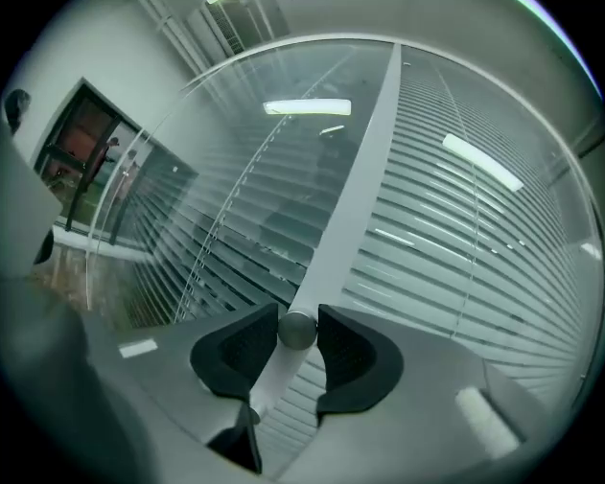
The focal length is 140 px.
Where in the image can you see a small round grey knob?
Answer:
[297, 331]
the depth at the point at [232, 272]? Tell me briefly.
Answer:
Approximately 6.8 inches.
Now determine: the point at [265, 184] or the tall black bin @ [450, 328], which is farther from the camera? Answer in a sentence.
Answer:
This photo doesn't show any tall black bin.
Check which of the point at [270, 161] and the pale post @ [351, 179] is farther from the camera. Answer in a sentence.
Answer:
The point at [270, 161] is further.
